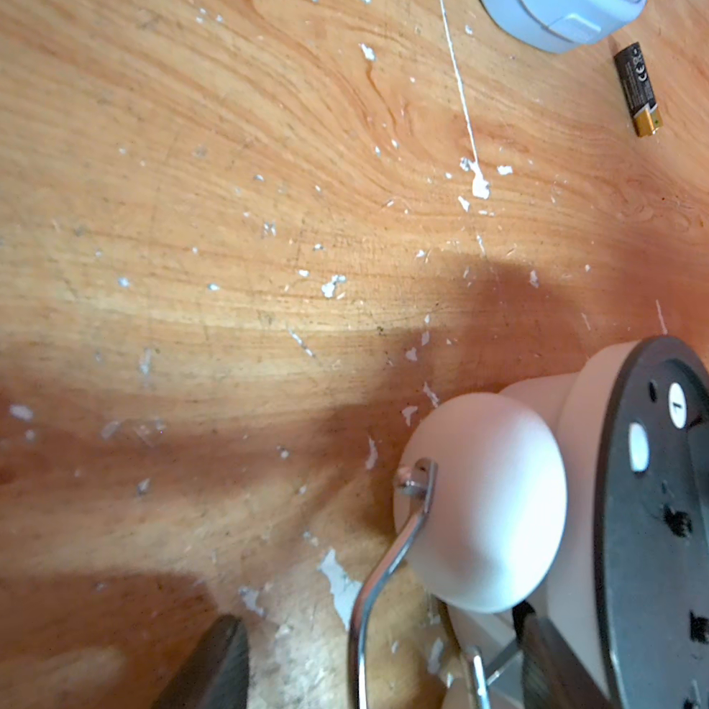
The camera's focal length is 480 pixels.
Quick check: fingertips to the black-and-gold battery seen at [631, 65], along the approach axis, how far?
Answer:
Still 270 millimeters.
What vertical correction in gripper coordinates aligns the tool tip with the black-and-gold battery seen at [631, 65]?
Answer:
It's 108 millimeters up in the gripper's frame.
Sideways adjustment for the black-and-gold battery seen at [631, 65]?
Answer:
Maybe 139 millimeters right.
